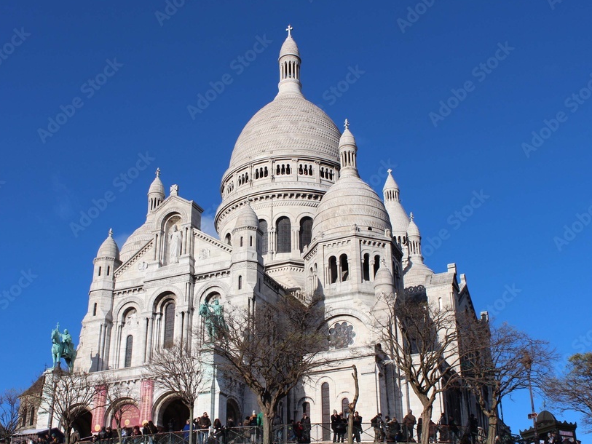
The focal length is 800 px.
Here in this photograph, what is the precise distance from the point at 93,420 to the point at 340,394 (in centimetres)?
1686

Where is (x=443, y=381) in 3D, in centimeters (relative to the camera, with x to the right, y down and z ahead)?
(1028, 1119, 5611)

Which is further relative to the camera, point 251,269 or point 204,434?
point 251,269

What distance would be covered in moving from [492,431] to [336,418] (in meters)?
7.89

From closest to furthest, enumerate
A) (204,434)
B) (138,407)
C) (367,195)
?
1. (204,434)
2. (138,407)
3. (367,195)

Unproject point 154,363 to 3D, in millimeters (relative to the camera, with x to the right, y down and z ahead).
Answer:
(-8933, 8912, 49893)

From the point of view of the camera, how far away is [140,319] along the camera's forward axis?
2405 inches

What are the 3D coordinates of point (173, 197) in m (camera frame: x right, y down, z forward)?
(-9.95, -1.98, 64.54)

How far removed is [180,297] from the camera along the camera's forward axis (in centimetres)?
6022

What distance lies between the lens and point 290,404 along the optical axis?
56746mm

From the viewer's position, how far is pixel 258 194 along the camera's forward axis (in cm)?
7949

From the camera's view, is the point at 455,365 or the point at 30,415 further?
the point at 30,415

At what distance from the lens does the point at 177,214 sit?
210 ft

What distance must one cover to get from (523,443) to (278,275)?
3303 centimetres

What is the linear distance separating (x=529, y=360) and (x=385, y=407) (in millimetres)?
12269

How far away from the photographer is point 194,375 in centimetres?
4807

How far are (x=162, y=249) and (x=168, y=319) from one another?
19.1ft

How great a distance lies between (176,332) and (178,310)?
5.70 feet

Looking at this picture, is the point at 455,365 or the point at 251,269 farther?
the point at 251,269

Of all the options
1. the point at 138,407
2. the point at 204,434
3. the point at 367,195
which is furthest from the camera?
the point at 367,195

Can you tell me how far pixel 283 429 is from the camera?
42.2 m

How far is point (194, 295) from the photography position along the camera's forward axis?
6053 centimetres

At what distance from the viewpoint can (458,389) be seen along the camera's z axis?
61.3m
